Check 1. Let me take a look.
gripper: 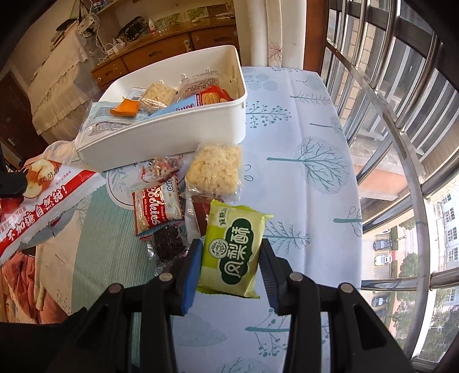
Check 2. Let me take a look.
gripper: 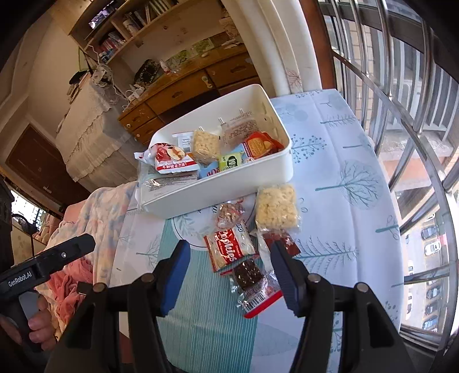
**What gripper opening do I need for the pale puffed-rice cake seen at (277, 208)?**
2.4 in.

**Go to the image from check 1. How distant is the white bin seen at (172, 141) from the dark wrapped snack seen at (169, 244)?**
5.6 in.

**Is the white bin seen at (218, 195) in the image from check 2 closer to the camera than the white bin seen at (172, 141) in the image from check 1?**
No.

